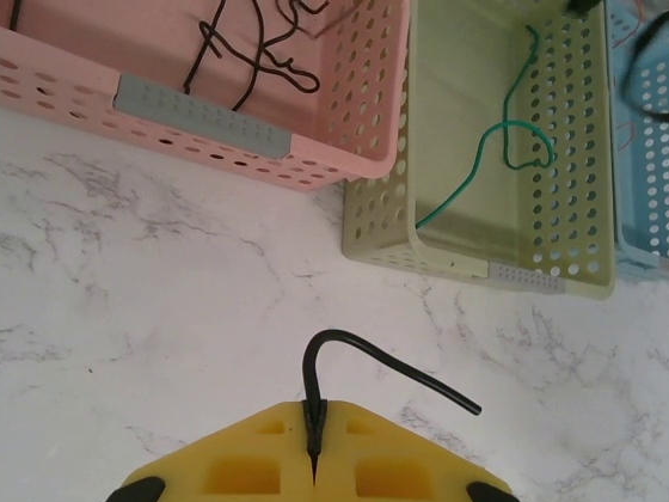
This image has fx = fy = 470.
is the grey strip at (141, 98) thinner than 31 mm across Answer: yes
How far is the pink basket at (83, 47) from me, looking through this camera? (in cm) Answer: 25.7 cm
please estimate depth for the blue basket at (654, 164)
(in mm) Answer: 529 mm
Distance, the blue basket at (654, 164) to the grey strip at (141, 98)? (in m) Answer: 0.577 m
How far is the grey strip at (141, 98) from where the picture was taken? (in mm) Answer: 192 mm
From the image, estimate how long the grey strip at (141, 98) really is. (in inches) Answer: 3.1 in
